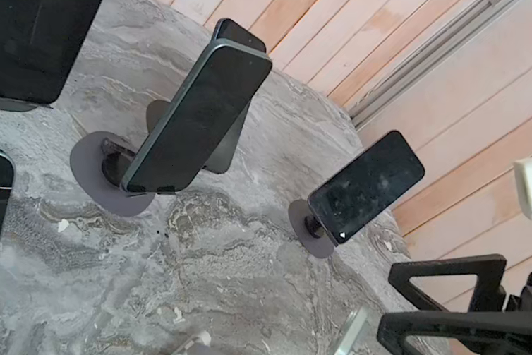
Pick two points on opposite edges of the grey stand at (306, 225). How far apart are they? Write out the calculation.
True span ≈ 8.4 cm
Edges: (290, 202), (327, 257)
Span in pixels = √((327 - 290)² + (257 - 202)²) = 66 px
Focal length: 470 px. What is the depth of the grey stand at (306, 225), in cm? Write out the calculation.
Depth = focal length · true span / span in pixels = 470 · 8.4 / 66 = 59.8 cm
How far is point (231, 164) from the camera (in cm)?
58.6
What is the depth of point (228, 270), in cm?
48.4
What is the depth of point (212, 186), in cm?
53.7
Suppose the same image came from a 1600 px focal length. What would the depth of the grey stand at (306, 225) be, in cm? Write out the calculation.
Depth = focal length · true span / span in pixels = 1600 · 8.4 / 66 = 203.6 cm
